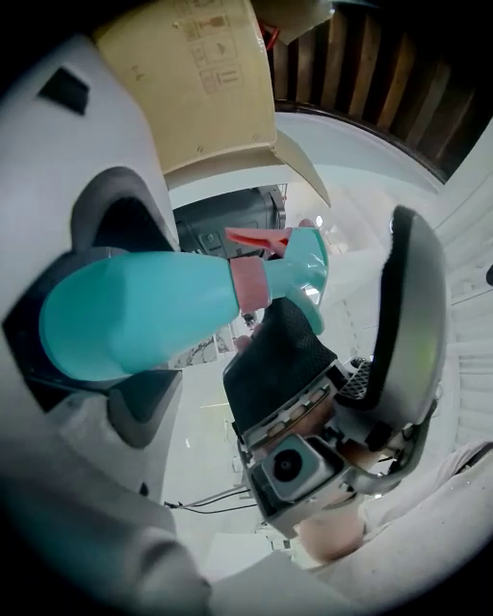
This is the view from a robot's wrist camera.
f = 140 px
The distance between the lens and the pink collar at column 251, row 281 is 9.1 cm.
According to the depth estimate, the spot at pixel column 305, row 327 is 9.6 cm from the camera.
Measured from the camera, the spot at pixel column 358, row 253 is 124.1 cm away.
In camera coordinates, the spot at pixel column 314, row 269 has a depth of 8.3 cm.
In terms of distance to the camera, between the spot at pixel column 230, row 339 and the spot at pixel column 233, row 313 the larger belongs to the spot at pixel column 230, row 339.
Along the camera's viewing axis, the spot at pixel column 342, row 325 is 262.3 cm out.
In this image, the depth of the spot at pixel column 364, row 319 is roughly 218.9 cm.
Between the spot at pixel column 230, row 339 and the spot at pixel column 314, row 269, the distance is 98.7 cm.
